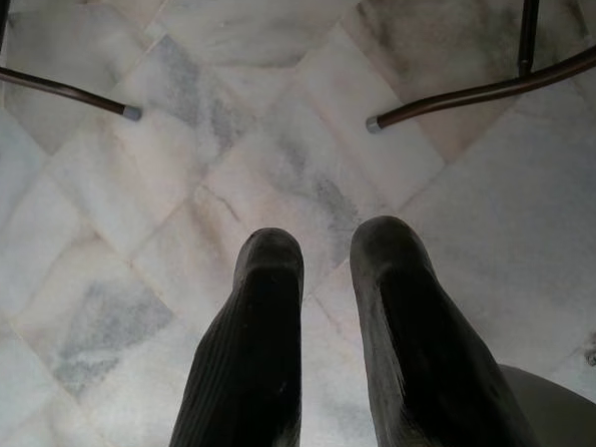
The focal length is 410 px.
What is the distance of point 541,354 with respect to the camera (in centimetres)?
57.2

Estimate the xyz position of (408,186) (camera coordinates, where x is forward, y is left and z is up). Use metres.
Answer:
(0.633, -0.171, 0.057)

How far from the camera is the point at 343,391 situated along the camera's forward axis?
24.46 inches

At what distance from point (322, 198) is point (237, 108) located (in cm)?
21.5

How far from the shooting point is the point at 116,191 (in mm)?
733

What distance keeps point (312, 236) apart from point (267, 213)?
0.270 ft

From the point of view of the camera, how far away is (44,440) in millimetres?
723

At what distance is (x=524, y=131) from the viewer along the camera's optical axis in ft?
1.978

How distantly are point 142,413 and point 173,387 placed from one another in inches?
2.89

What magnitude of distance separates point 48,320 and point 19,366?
104 mm

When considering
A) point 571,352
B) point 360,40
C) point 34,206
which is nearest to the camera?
point 571,352

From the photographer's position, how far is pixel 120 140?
2.439ft

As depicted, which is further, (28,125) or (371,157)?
(28,125)

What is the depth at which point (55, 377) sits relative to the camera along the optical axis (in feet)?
2.386

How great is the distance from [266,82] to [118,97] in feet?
0.947

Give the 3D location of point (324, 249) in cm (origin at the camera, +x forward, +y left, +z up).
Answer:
(65.1, -4.1, -4.1)

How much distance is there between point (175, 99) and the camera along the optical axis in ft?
2.379

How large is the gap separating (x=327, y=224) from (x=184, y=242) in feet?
0.807

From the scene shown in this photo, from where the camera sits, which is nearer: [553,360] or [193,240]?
[553,360]

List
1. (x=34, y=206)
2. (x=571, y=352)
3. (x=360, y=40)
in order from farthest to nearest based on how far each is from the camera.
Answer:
(x=34, y=206) → (x=360, y=40) → (x=571, y=352)

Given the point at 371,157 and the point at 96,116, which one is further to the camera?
the point at 96,116

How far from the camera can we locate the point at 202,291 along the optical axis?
0.684 meters

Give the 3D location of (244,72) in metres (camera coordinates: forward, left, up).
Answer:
(0.702, 0.092, 0.260)
